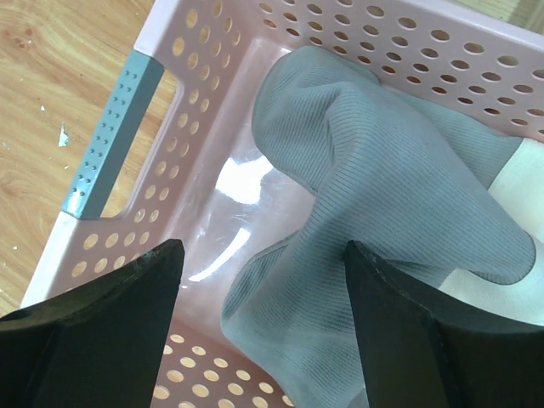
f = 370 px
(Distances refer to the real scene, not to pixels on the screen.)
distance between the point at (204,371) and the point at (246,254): 71 mm
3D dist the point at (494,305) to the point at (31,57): 332 mm
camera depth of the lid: No lid visible
